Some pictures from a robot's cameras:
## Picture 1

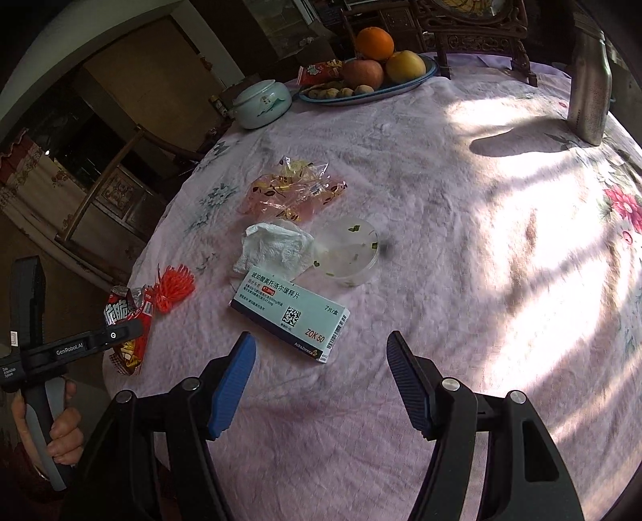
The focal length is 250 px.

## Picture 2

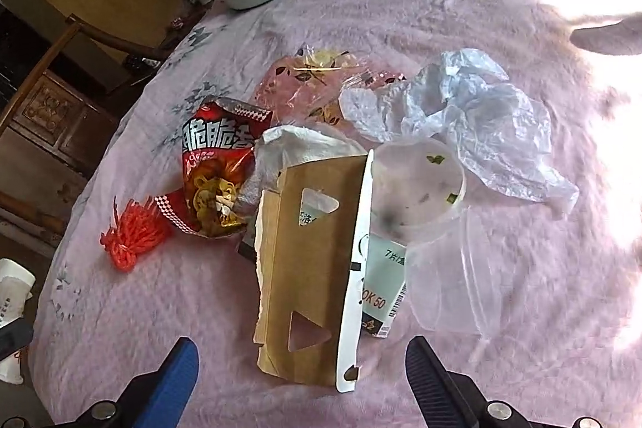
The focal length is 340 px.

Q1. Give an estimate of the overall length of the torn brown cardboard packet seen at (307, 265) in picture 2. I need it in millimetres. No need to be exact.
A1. Looks like 120 millimetres.

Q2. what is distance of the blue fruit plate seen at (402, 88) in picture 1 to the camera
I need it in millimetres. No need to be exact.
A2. That's 323 millimetres.

